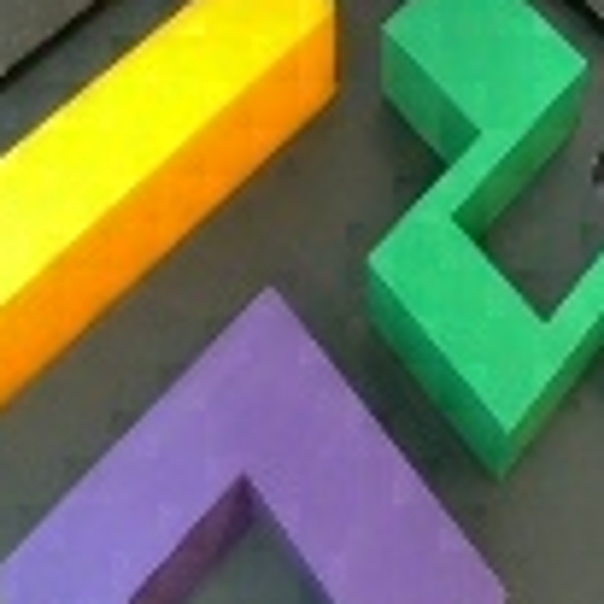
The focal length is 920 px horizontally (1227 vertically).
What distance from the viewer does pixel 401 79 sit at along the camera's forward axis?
0.335m

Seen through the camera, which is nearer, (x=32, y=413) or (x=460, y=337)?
(x=460, y=337)

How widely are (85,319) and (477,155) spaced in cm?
14.0

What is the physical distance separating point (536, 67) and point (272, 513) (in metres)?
0.148

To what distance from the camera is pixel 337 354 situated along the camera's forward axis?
31.4 cm

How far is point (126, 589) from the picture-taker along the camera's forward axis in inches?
10.24

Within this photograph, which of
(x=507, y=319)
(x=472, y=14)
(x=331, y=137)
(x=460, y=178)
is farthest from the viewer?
(x=331, y=137)

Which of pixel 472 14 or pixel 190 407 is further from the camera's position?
pixel 472 14

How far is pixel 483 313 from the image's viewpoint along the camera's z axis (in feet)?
0.926

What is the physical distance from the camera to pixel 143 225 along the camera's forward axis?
12.45 inches

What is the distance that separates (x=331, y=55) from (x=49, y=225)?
11.2 centimetres

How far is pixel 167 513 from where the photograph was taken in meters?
0.267

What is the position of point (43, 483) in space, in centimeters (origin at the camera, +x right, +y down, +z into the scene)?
(-8.1, 4.2, 30.5)

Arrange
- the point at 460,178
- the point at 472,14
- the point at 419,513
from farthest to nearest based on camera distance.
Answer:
the point at 472,14, the point at 460,178, the point at 419,513

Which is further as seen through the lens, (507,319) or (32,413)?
(32,413)

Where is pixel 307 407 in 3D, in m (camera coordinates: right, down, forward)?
(0.002, 0.022, 0.275)

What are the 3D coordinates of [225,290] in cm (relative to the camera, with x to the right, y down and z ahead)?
(-2.6, -0.4, 32.6)

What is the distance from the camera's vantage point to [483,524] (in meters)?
0.290

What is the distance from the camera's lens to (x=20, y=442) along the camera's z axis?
31.1cm

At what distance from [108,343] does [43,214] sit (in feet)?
0.139

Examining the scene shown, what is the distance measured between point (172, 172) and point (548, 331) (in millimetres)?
129

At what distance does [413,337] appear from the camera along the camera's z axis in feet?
0.960
